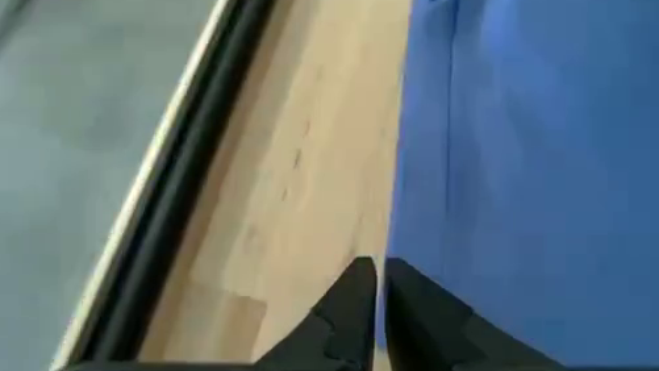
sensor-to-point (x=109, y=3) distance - 1692 millimetres.
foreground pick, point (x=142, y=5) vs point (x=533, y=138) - Point (x=533, y=138).
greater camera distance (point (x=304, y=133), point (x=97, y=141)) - Point (x=97, y=141).
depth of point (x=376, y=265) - 199 millimetres.
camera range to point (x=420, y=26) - 257 millimetres.
